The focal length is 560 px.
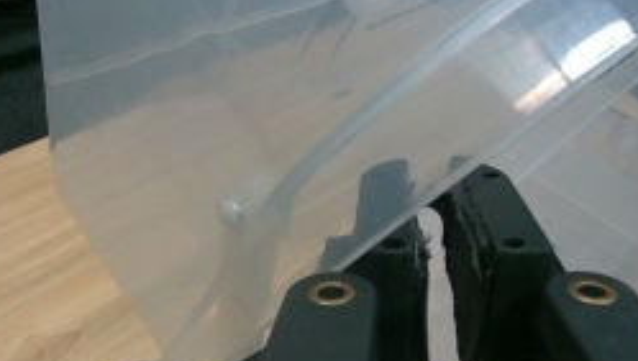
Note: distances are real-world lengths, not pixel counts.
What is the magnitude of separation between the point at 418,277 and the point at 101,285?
31.7cm

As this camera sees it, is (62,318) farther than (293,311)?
Yes

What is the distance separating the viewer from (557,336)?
0.225 ft

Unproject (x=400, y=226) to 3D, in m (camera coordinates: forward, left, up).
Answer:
(0.094, -0.014, -0.008)

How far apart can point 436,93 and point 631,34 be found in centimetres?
3.1

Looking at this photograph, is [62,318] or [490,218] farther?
[62,318]

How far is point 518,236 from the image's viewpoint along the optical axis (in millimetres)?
83

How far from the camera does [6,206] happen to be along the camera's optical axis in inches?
16.15

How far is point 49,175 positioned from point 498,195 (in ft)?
1.341

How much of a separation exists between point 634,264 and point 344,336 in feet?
1.130

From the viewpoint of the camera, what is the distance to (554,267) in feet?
0.258

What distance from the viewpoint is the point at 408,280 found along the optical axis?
0.086 metres

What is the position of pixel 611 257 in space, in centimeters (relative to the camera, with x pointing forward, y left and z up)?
(34.4, -19.3, -5.1)

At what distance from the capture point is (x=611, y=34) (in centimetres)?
8.2

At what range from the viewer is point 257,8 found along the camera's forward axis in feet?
0.382

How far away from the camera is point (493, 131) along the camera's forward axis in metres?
0.085

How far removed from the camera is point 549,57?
3.24 inches

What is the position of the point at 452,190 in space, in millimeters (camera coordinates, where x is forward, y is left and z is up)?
(105, -26, -2)

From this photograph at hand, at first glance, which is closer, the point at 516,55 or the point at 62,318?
the point at 516,55

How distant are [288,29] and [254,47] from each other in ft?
0.042

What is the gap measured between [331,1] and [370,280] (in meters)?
0.051
